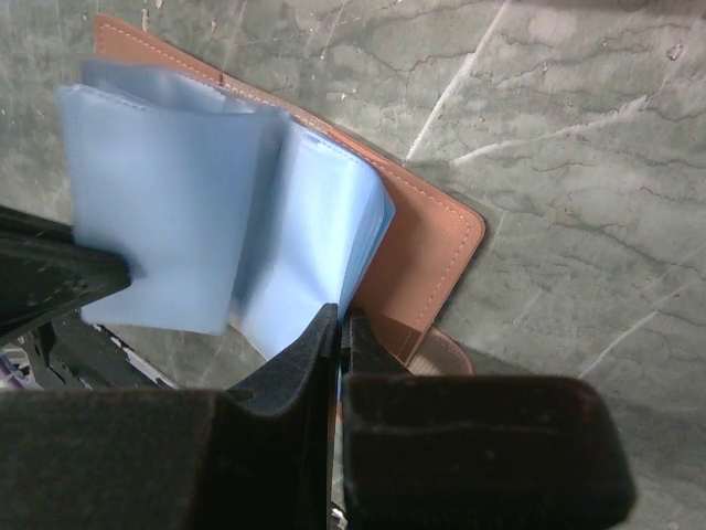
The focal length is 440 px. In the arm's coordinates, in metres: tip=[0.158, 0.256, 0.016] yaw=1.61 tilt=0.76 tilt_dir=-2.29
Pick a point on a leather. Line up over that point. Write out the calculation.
Leather: at (435, 234)
Spot straight below the gripper: (360, 305)
Gap right in the picture ≈ 0.025 m
Gap up in the picture ≈ 0.030 m
Picture right, in the arm's axes = (cos(yaw), sin(yaw)) = (cos(1.61), sin(1.61)) = (-0.039, 0.999)
Picture up, in the arm's axes = (-sin(yaw), cos(yaw)) = (-0.999, -0.039)
Move = gap right × picture right + gap up × picture up = 0.025 × (-0.039, 0.999) + 0.030 × (-0.999, -0.039) = (-0.031, 0.024) m
Target = tip + move = (0.158, 0.256) + (-0.031, 0.024) = (0.127, 0.280) m
Distance to move = √((-0.031)² + 0.024²) = 0.039 m
Lined up before moving (within 0.02 m)? 0.039 ≥ 0.02, so no
